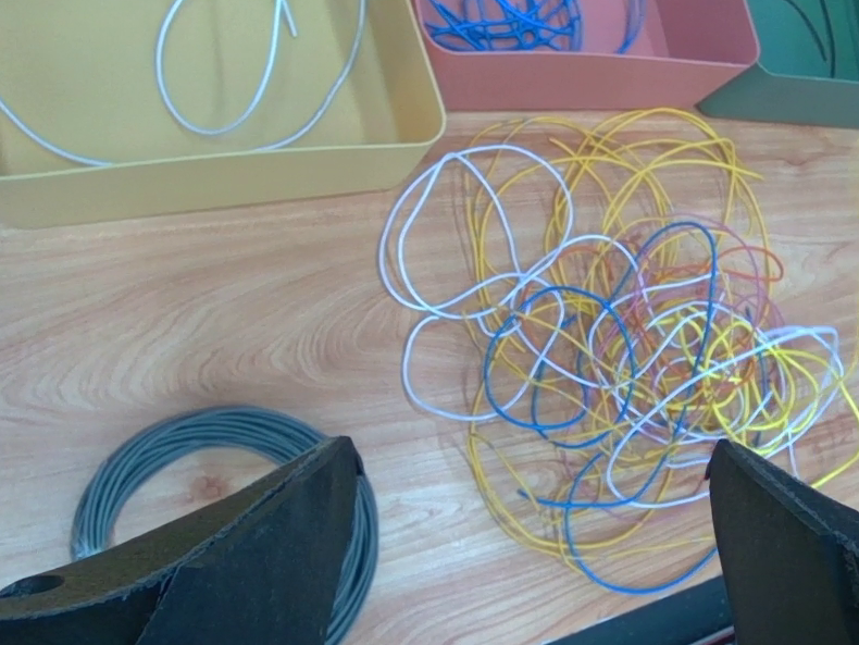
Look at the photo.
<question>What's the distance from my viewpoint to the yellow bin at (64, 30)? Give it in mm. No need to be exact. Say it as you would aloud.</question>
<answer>Three hundred two millimetres</answer>
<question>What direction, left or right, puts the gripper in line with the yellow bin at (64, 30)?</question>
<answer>Left</answer>
